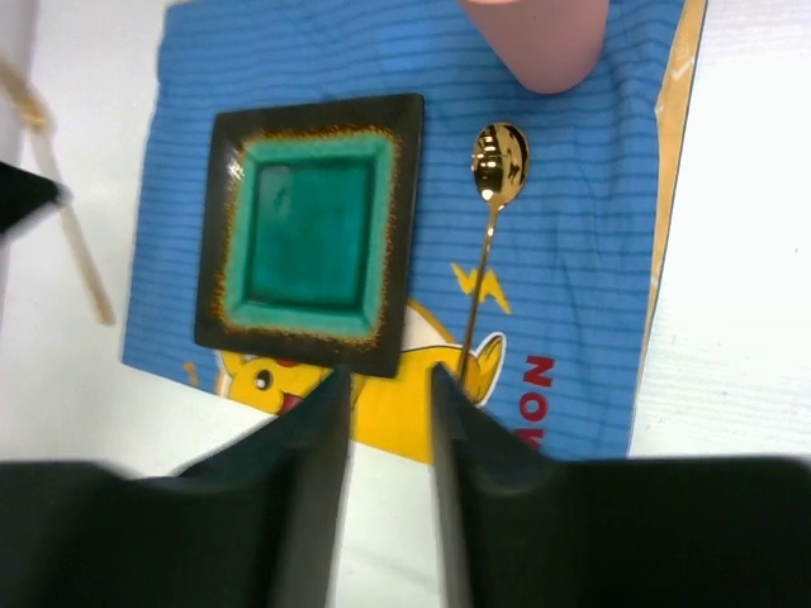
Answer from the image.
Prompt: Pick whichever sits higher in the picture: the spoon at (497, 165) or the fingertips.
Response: In the picture, the spoon at (497, 165) appears higher than the fingertips.

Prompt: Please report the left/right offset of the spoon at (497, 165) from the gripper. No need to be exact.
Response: Approximately 7 cm to the right.

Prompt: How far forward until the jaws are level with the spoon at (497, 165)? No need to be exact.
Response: 20 cm from the fingertips.

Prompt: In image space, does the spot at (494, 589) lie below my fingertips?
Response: Yes.

